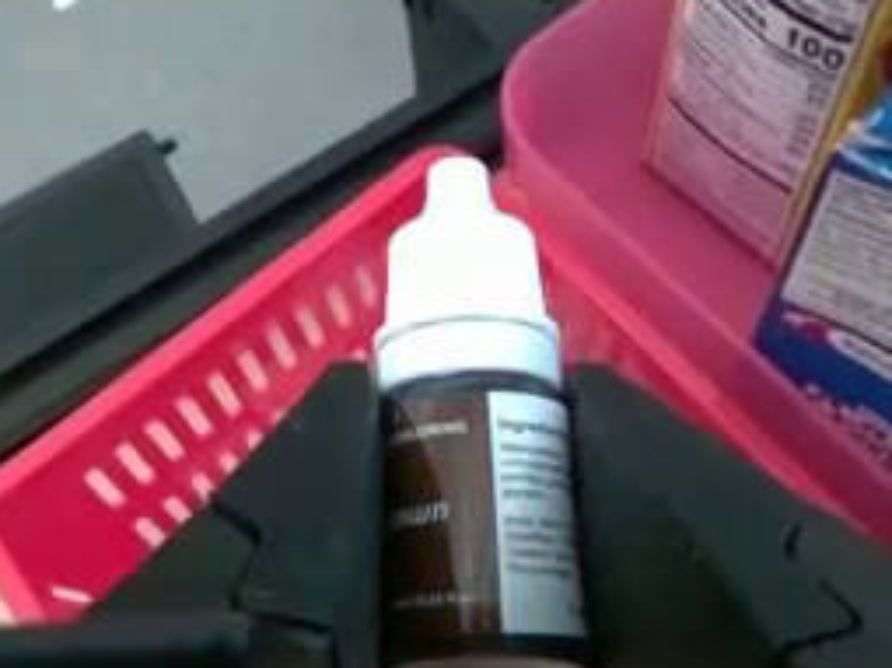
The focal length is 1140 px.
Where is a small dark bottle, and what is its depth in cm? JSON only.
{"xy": [480, 515], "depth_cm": 8.9}
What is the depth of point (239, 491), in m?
0.079
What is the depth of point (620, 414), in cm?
9.3
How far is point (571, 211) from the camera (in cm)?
20.6
